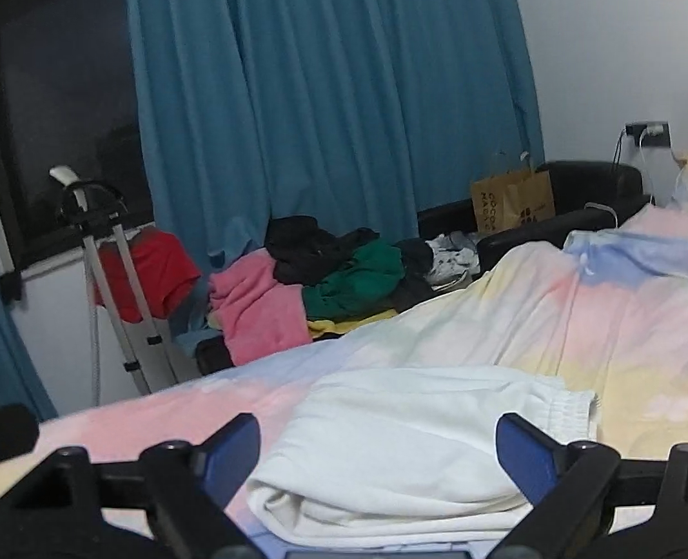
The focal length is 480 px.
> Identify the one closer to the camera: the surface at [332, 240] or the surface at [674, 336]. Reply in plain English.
Of the surface at [332, 240] and the surface at [674, 336], nearest the camera position is the surface at [674, 336].
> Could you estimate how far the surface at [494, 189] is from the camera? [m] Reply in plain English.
The surface at [494, 189] has a depth from the camera of 1.82m.
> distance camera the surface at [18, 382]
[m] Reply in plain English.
The surface at [18, 382] has a depth from the camera of 1.84m.
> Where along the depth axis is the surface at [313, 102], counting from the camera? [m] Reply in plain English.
Measured from the camera, the surface at [313, 102] is 1.94m away.
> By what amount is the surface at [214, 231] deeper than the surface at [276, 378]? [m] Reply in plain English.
The depth gap between the surface at [276, 378] and the farther surface at [214, 231] is 1.13m.
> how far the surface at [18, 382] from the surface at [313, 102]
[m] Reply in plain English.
The estimated distance from the surface at [313, 102] to the surface at [18, 382] is 1.85m.
